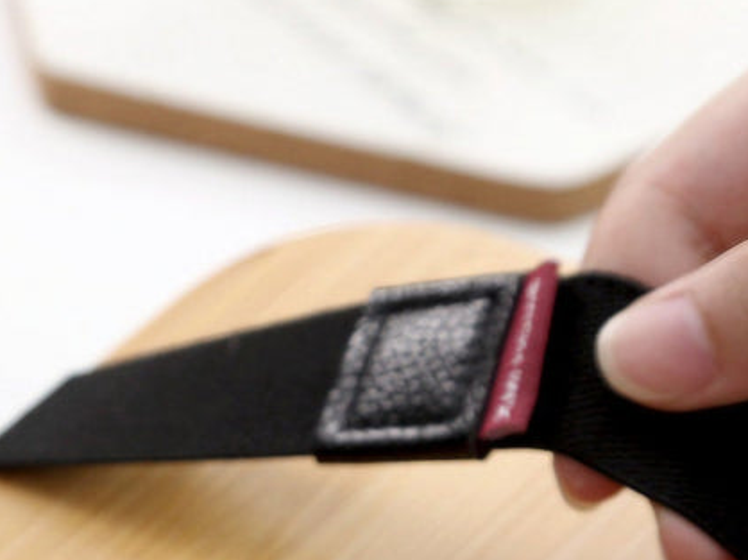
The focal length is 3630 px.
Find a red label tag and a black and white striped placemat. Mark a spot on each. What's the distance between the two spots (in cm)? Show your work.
Red label tag: at (521, 356), depth ≈ 47.9 cm
Black and white striped placemat: at (362, 61), depth ≈ 72.0 cm
Difference across the image ≈ 7.9 cm
Depth difference = 72.0 - 47.9 = 24.1 cm
Total distance = √(difference across the image² + depth difference²) = √(7.9² + 24.1²) = 25.4 cm
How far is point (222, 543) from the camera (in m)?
0.492
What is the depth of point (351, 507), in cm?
49.8
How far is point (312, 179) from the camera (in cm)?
70.4
